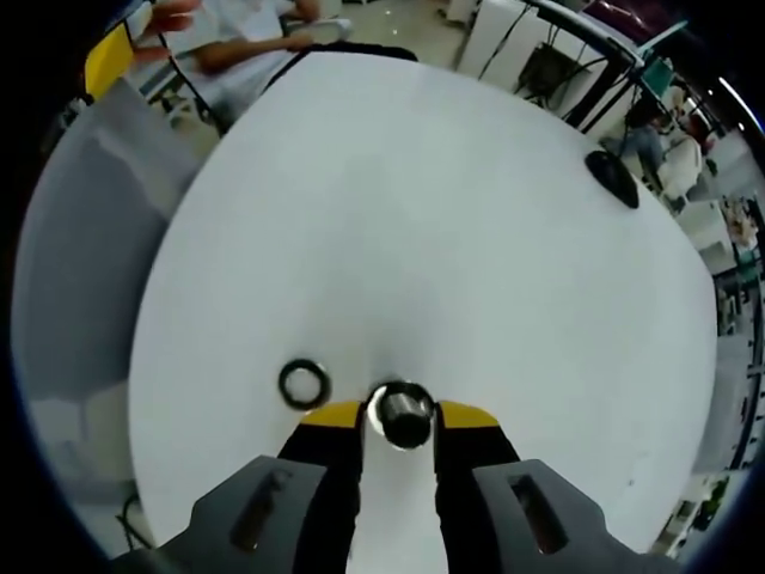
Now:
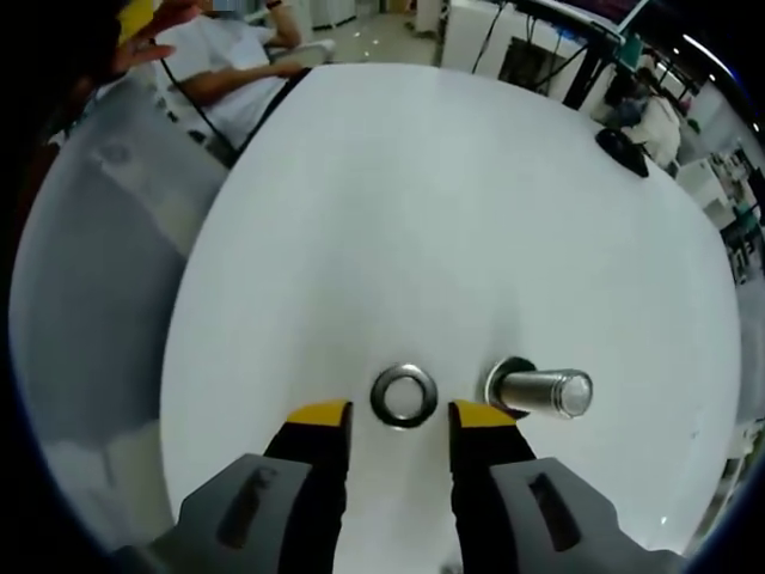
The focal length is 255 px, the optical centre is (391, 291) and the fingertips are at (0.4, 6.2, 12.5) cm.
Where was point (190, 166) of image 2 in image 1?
[173, 153]
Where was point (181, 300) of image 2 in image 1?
[157, 274]
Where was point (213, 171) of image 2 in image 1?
[193, 157]
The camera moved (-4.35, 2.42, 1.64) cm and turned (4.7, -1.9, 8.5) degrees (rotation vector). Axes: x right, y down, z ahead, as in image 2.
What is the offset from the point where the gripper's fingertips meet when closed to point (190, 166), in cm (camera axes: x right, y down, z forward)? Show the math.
Match in image 1: (173, 153)
Lens distortion: large, but it mostly cancels out here
Corrected for the turn = (173, 153) rotated by (-4.7, 1.9, -8.5) degrees = (179, 213)
Disparity in y = 213 - 166 = 47 px
Pixels from centre = 213 - 291 = -78 px
Depth = (focal length × move down - pixels from centre × move ahead) / disparity = (255 × 2.42 - (-78) × 1.64) / 47 = (617.1 - (-127.92)) / 47 = 745.02 / 47 = 15.9 cm
Right of the camera ≈ -18.6 cm
Down from the camera ≈ -11.6 cm
From the fingertips = (right, down, depth) - fingertips = (-18.6, -11.6, 15.9) - (0.4, 6.2, 12.5) = (-19.0, -17.8, 3.4) cm
If I closed now, would that point be between the fingertips? no
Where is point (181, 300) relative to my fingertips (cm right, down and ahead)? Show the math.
Match in image 1: (157, 274)
Lens distortion: too large to triangulate
Estimated depth ≈ 14.1 cm
Right of the camera ≈ -15.6 cm
Down from the camera ≈ 0.7 cm
From the fingertips = (right, down, depth) - fingertips = (-15.6, 0.7, 14.1) - (0.4, 6.2, 12.5) = (-16.0, -5.5, 1.6) cm
If I closed now, would that point be between the fingertips? no
